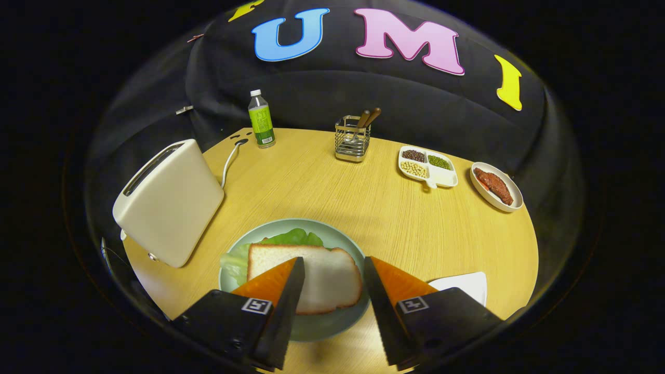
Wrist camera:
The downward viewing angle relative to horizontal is 42 degrees.
